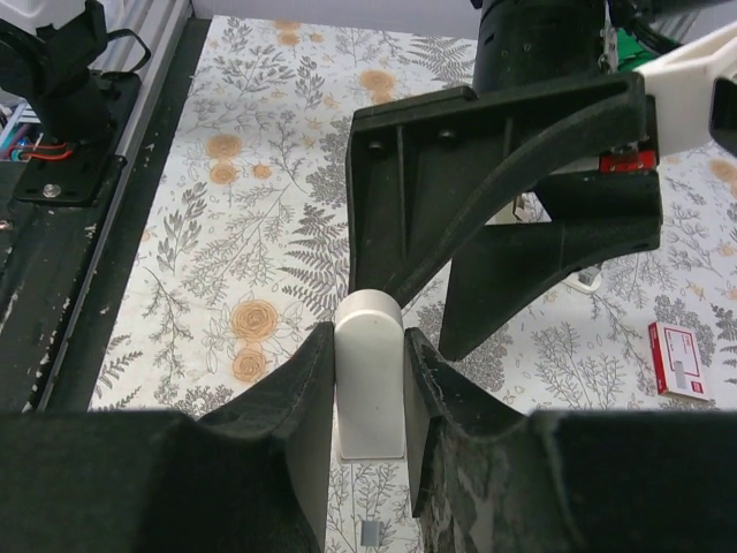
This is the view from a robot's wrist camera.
**In the actual world, pixel (493, 75) is how far from pixel (20, 239) in cm? Leave out the unit.**
42.9

**Give me the direct distance from pixel (603, 302) to pixel (238, 220). I need it in cm. Leave out the unit.**
36.5

**At what distance from the camera does pixel (703, 316) appear in cm? Leave out the unit.**
43.9

